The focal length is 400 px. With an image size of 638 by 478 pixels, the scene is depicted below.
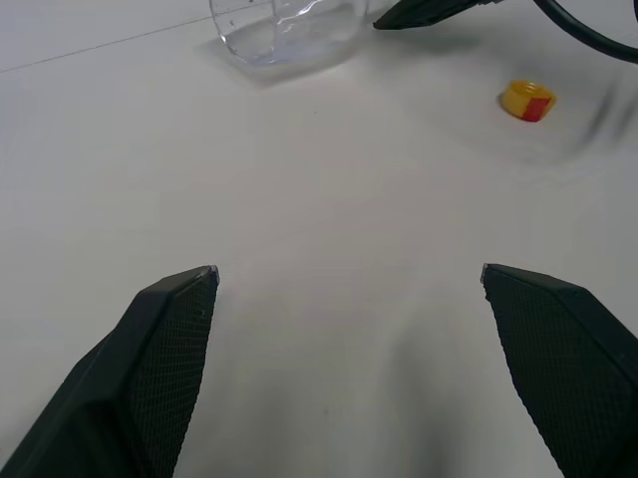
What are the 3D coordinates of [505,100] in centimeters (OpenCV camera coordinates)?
(11.3, -8.6, 23.6)

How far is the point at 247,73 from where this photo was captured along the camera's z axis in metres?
0.235

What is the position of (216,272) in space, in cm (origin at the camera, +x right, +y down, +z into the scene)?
(-2.6, 0.8, 10.1)

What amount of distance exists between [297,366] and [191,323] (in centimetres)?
5.1

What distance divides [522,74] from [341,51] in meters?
0.126

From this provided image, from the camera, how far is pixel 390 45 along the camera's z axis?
0.270 meters

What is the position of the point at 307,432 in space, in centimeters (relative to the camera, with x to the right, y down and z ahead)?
(-0.3, 5.6, 11.3)

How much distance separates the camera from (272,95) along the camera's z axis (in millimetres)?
223

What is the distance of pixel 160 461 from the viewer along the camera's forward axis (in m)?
0.064

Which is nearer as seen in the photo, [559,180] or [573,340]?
[573,340]

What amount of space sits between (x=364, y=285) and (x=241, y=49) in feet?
0.614

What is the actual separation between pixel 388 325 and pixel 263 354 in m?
0.045

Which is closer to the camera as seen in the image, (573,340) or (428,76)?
(573,340)

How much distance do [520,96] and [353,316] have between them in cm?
17.6

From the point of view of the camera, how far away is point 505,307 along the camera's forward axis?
0.091 metres

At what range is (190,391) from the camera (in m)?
0.078

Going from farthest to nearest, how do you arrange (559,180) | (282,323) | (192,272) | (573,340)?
(559,180) > (282,323) > (192,272) > (573,340)

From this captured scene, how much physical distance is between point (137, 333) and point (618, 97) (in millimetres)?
327

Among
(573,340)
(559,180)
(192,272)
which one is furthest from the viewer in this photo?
(559,180)

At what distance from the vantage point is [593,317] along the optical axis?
0.067m

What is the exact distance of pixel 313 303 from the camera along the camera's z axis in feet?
0.454

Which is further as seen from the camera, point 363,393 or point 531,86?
point 531,86

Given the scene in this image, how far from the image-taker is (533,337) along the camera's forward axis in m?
0.080
